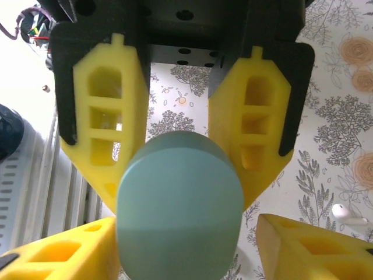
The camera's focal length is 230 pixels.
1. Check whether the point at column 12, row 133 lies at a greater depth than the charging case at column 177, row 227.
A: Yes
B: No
A: Yes
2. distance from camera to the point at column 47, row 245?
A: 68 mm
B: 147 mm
A: 68 mm
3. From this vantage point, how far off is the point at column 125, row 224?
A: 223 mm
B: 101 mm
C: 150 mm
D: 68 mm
D: 68 mm
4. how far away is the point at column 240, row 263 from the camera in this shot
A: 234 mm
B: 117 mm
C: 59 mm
A: 234 mm
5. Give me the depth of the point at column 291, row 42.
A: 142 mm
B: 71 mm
B: 71 mm
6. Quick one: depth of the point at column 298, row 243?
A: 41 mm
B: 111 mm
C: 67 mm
C: 67 mm
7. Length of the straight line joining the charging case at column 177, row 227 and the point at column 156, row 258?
12 mm
